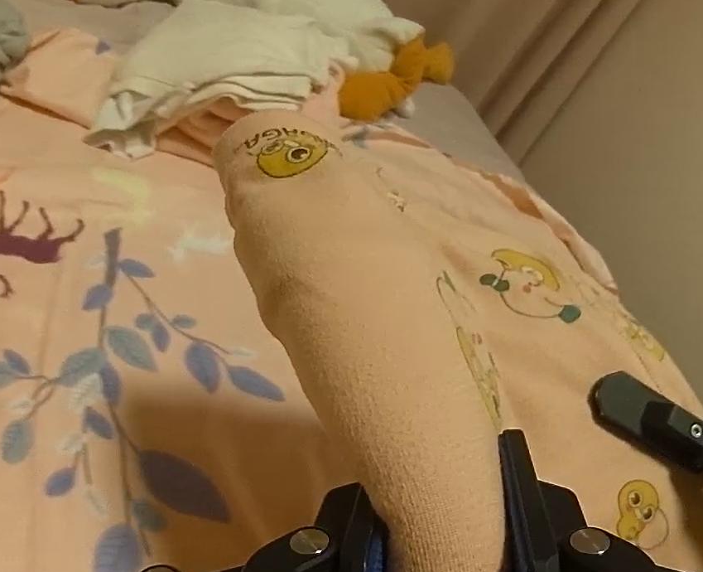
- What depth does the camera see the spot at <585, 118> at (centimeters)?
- The spot at <585, 118> sits about 148.9 centimeters away.
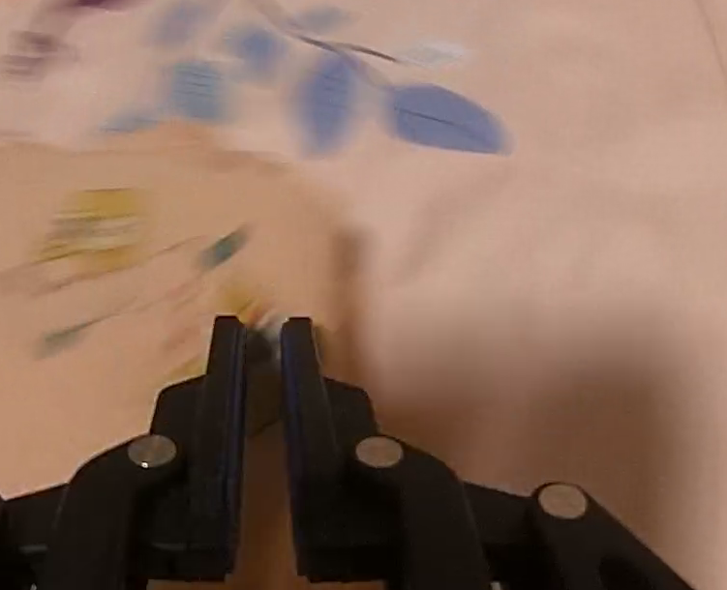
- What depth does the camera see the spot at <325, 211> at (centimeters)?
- The spot at <325, 211> sits about 16.0 centimeters away.
